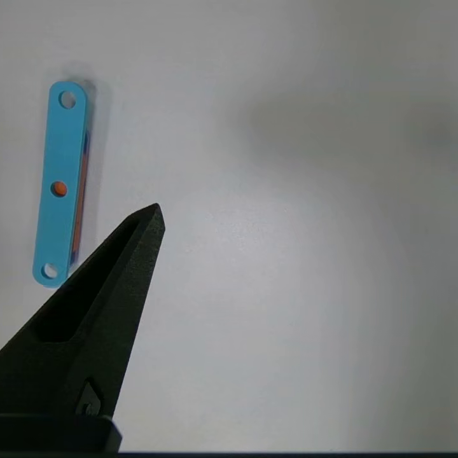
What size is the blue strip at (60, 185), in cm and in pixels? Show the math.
Physical size ≈ 11.9 cm
Edges: (51, 286), (71, 82)
Apparent size = √((71 − 51)² + (286 − 82)²) = 205 px
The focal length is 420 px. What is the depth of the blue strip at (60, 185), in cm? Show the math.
Distance = focal length × physical size ÷ apparent size = 420 × 11.9 ÷ 205 = 24.4 cm
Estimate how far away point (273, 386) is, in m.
0.276
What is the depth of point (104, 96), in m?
0.235
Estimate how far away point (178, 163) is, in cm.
24.5
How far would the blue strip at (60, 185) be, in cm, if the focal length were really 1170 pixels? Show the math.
Distance = focal length × physical size ÷ apparent size = 1170 × 11.9 ÷ 205 = 67.9 cm
